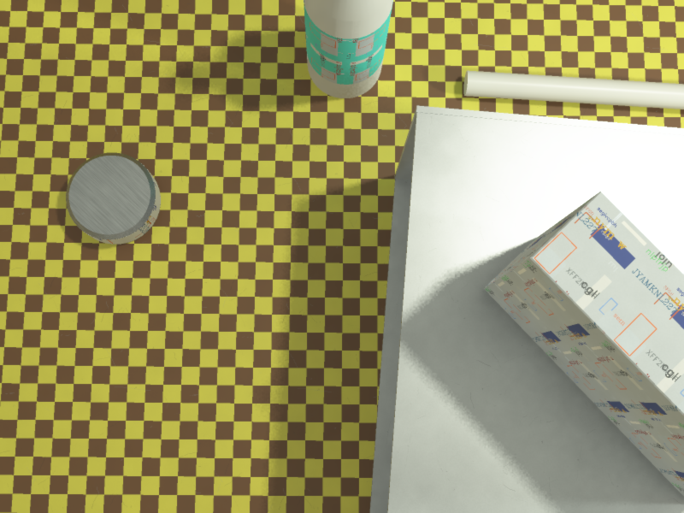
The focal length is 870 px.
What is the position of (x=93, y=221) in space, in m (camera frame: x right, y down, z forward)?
(-0.234, -0.033, 0.817)

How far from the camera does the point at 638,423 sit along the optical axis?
566 mm

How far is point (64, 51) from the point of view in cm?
87.8

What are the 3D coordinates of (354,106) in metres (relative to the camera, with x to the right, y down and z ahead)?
(0.013, -0.152, 0.875)

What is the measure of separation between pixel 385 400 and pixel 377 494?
87 mm

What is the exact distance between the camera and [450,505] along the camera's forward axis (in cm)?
61.0

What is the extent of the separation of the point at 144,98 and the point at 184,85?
0.042m

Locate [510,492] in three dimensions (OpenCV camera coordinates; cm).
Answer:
(11.9, 16.7, 61.3)

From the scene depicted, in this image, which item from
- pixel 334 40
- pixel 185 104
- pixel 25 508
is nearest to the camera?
pixel 334 40

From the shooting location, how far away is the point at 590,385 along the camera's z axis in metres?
0.592

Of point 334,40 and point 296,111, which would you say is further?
point 296,111

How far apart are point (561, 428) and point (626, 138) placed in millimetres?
223

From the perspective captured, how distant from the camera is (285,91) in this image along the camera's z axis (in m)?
0.876

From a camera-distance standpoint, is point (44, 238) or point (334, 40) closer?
point (334, 40)

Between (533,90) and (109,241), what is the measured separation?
0.439m

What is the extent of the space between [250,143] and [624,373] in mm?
479

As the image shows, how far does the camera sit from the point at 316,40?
75.9cm

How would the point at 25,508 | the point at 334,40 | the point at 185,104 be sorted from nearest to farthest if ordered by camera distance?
the point at 334,40 → the point at 25,508 → the point at 185,104

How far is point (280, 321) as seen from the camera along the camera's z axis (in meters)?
0.840

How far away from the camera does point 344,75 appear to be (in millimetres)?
813

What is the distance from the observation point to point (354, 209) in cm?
85.9
